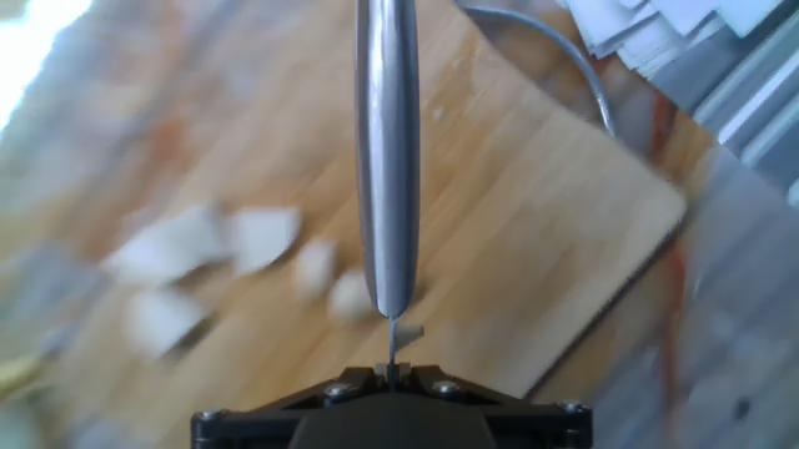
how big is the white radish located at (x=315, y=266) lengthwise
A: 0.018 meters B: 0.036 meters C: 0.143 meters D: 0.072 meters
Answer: B
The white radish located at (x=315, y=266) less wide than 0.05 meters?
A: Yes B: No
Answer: A
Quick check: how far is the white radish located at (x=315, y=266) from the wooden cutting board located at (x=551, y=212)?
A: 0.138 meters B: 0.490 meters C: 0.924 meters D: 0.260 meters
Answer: A
